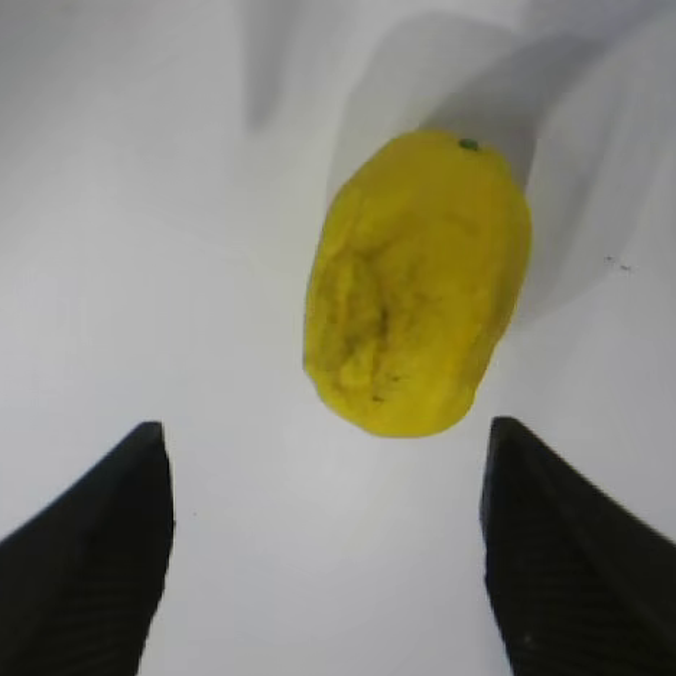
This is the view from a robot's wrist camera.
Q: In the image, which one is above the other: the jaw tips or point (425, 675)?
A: The jaw tips appear above point (425, 675) in the image.
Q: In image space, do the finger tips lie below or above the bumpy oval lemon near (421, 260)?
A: The finger tips appear below the bumpy oval lemon near (421, 260) in the photo.
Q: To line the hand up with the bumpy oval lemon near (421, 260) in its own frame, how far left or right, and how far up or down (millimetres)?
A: Shift 21 mm to the right and 25 mm up.
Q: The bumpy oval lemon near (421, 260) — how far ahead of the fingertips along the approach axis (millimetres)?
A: Close to 36 mm.
